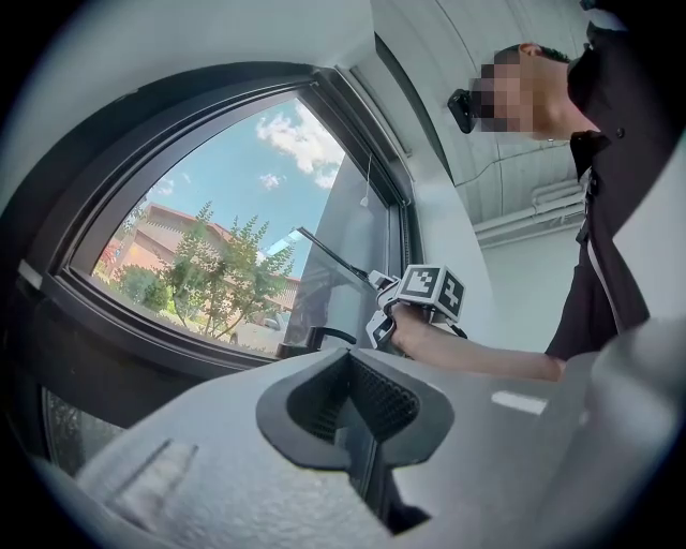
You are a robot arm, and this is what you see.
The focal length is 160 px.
Prompt: Tell me the distance from the viewpoint to the surface at <420, 166>. Use a full sentence.
Response: Seen from the camera, the surface at <420, 166> lies at a depth of 93.1 centimetres.

Prompt: how far behind the surface at <412, 347>, depth-wise, is the surface at <489, 232>? Use a full sentence.
Response: Relative to the camera, the surface at <489, 232> is deeper than the surface at <412, 347> by 136.0 centimetres.

Prompt: Is distance camera to the surface at <369, 139> smaller than 100 centimetres?
Response: Yes.

